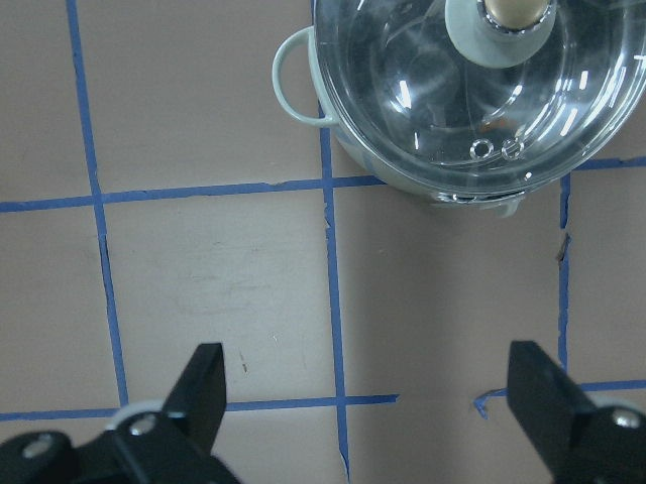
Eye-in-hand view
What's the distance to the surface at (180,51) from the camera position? 45.9 cm
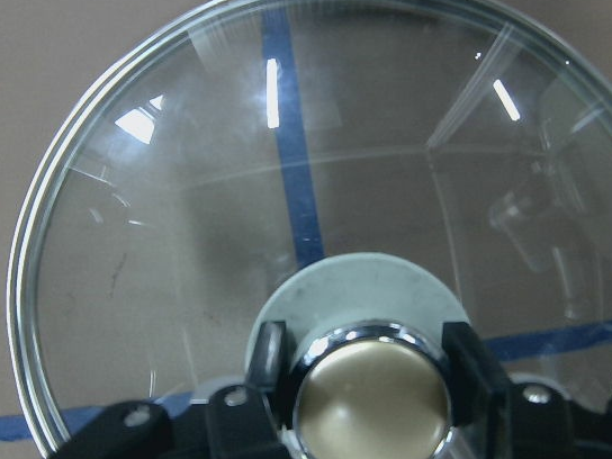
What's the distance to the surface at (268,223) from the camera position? 19.0 cm
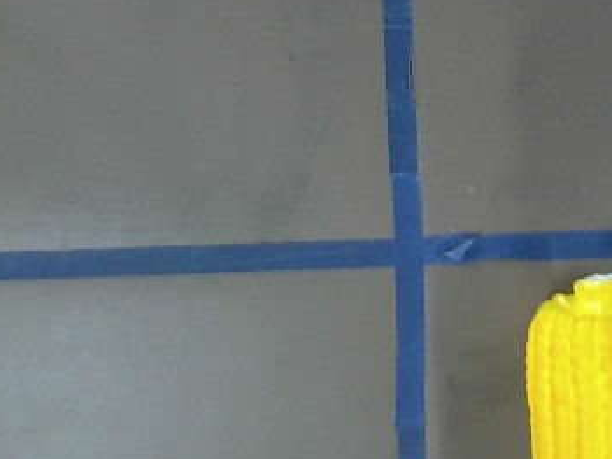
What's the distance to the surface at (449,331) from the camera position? 27.9 cm
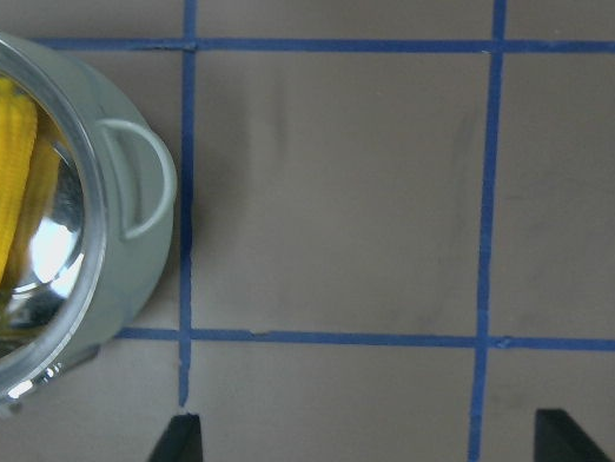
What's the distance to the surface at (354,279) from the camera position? 44.2 cm
